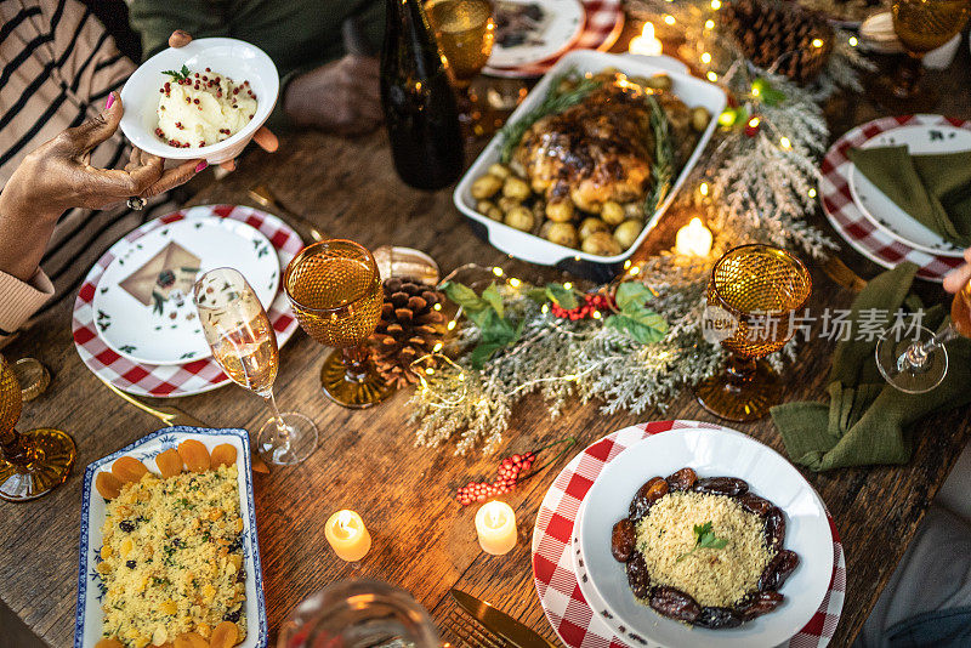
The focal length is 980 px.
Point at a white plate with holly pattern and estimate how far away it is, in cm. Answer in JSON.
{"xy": [166, 286], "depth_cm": 114.4}
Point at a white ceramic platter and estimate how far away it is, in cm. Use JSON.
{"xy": [535, 96], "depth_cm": 125.2}
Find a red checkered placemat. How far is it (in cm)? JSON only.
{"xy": [188, 370], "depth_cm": 107.9}
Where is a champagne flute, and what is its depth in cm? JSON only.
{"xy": [251, 358], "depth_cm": 95.4}
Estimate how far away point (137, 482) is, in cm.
97.3
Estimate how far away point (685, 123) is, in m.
1.21
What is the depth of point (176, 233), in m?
1.19
